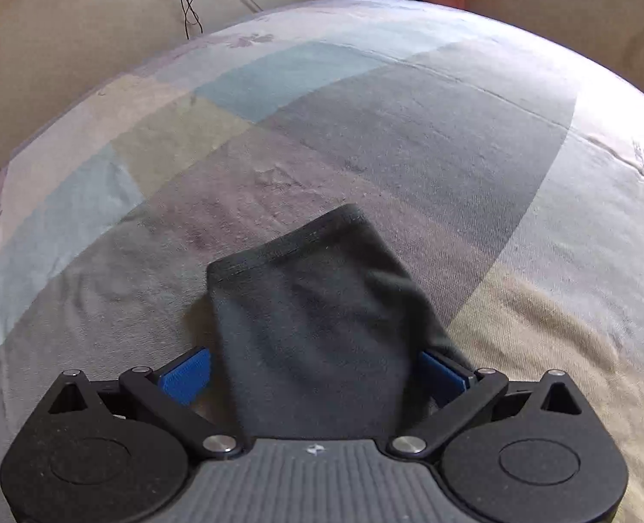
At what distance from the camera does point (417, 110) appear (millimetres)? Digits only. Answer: 276
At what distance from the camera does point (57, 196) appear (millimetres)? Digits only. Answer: 279
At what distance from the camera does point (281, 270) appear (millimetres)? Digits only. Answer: 173
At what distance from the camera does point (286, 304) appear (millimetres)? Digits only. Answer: 162
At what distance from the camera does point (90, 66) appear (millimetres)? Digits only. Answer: 831
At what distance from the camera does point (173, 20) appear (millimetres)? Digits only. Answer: 962
